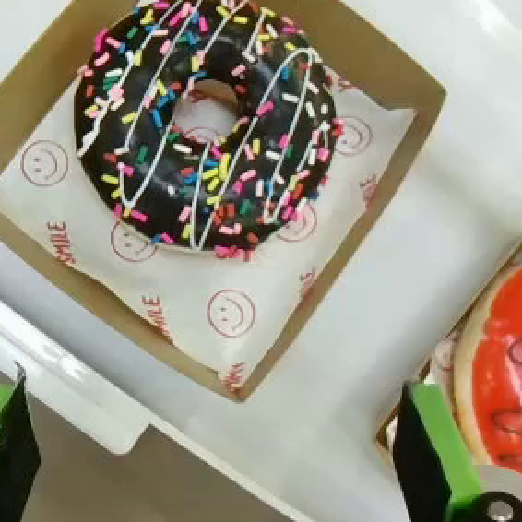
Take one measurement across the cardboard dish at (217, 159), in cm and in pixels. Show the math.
Physical size ≈ 13.2 cm
Opposite edges: (47, 31), (349, 258)
Size in pixels = sqrt((349 - 47)^2 + (258 - 31)^2) = 378 px
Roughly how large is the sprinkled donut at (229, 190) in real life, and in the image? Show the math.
Physical size ≈ 8.8 cm
Opposite edges: (76, 100), (332, 145)
Size in pixels = sqrt((332 - 76)^2 + (145 - 100)^2) = 260 px
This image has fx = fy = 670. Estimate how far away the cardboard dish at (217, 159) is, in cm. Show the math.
Distance = focal length * physical size / size in pixels = 670 * 13.2 / 378 = 23.4 cm
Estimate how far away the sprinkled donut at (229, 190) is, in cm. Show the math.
Distance = focal length * physical size / size in pixels = 670 * 8.8 / 260 = 22.7 cm
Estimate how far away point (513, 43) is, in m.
0.284
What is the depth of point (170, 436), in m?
0.241
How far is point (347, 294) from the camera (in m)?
0.252
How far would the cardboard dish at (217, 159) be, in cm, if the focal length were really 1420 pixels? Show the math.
Distance = focal length * physical size / size in pixels = 1420 * 13.2 / 378 = 49.6 cm
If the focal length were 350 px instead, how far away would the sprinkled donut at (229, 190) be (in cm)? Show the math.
Distance = focal length * physical size / size in pixels = 350 * 8.8 / 260 = 11.8 cm
